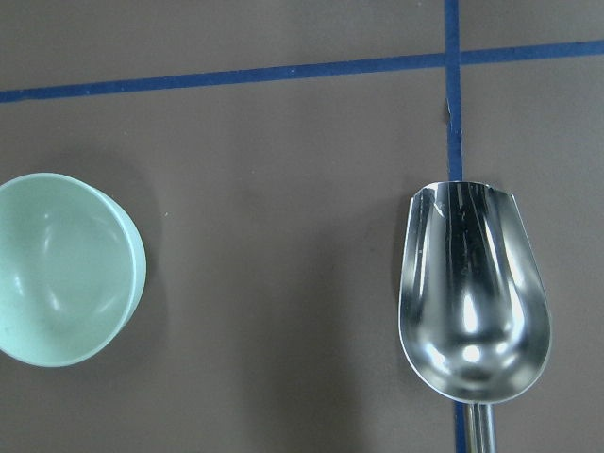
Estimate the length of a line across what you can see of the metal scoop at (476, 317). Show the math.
Real span ≈ 9.8 cm
Opposite edges: (399, 317), (549, 317)
Span in the image = 549 − 399 = 150 px
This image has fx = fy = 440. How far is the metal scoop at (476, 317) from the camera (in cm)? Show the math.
Distance = focal length × real span ÷ span in the image = 440 × 9.8 ÷ 150 = 28.7 cm
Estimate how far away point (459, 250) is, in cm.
30.4
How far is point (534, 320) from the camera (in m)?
0.29
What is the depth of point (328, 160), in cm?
33.3
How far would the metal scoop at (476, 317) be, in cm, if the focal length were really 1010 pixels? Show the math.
Distance = focal length × real span ÷ span in the image = 1010 × 9.8 ÷ 150 = 66.0 cm
